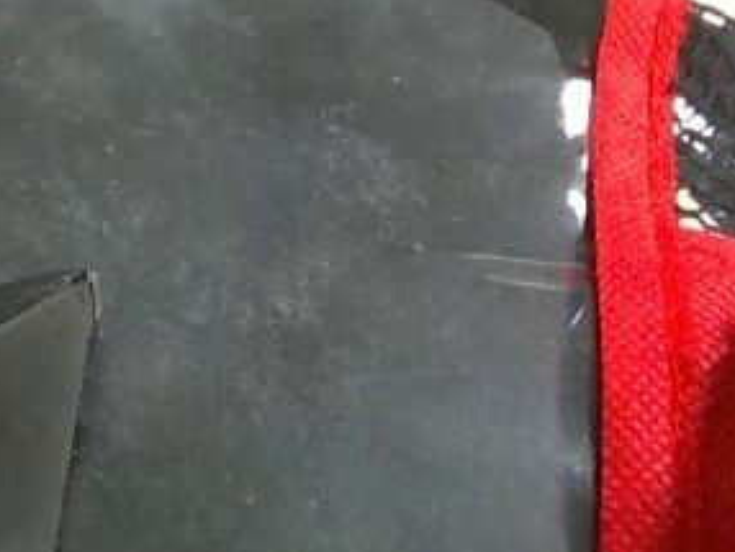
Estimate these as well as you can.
- Depth of the spot at pixel column 373, row 394 from the viewer, in cm? Answer in a sentence.
- The spot at pixel column 373, row 394 appears at a camera distance of 10.5 centimeters.
- distance from the spot at pixel column 461, row 157 to the spot at pixel column 620, row 450, in cm? Answer in a sentence.
- Between the spot at pixel column 461, row 157 and the spot at pixel column 620, row 450, the distance is 4.2 centimeters.
- the depth at the spot at pixel column 394, row 29, in cm? Answer in a sentence.
- Along the camera's viewing axis, the spot at pixel column 394, row 29 is 13.5 centimeters out.
- Depth to the spot at pixel column 661, row 335, please. Answer in cm. Answer in a sentence.
- The spot at pixel column 661, row 335 lies at roughly 10.9 centimeters from the camera.
- closer one? the spot at pixel column 461, row 157 / the spot at pixel column 620, row 450
Answer in a sentence.
- Between the spot at pixel column 620, row 450 and the spot at pixel column 461, row 157, the nearer to the camera turns out to be the spot at pixel column 620, row 450.
- If you stretched a string from the spot at pixel column 394, row 29 straight to the spot at pixel column 558, row 376, how long would it be, in cm? Answer in a sentence.
- The actual distance between the spot at pixel column 394, row 29 and the spot at pixel column 558, row 376 is close to 5.4 centimeters.
- If you stretched a string from the spot at pixel column 661, row 335 straight to the spot at pixel column 373, row 394, how long would it be, in cm? Answer in a sentence.
- The spot at pixel column 661, row 335 and the spot at pixel column 373, row 394 are 3.1 centimeters apart.
